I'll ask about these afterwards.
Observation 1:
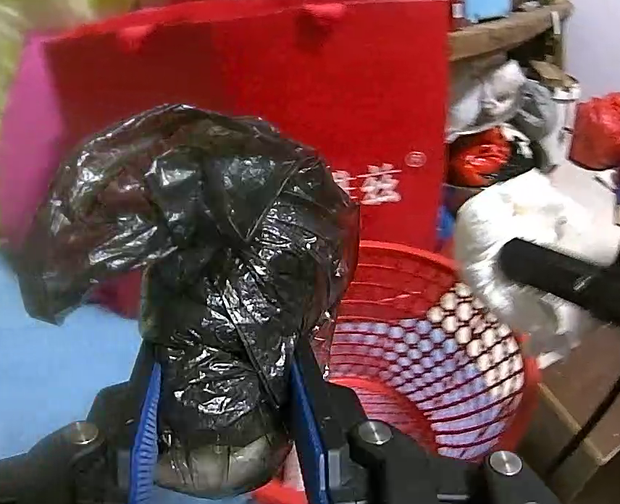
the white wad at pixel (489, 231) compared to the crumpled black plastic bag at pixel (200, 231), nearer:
the crumpled black plastic bag
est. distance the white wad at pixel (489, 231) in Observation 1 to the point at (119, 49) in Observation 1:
27.3 cm
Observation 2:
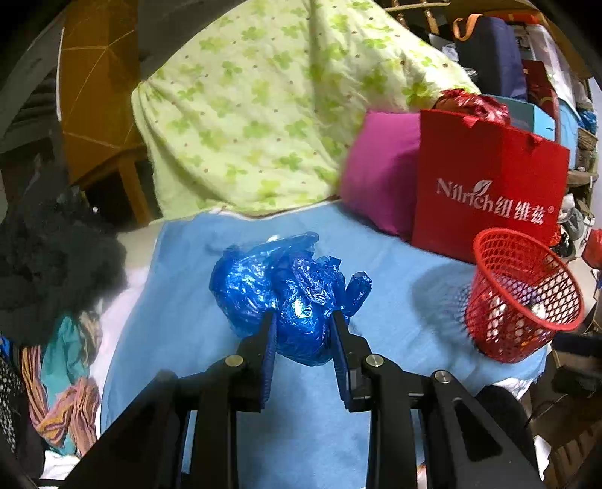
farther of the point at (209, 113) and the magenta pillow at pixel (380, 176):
the point at (209, 113)
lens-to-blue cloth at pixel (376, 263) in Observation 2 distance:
50.0 cm
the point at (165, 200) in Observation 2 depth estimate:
101.2 cm
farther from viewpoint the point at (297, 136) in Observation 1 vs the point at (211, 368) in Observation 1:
the point at (297, 136) in Observation 1
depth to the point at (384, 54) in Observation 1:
30.4 cm
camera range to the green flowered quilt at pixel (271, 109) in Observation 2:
90.0 cm
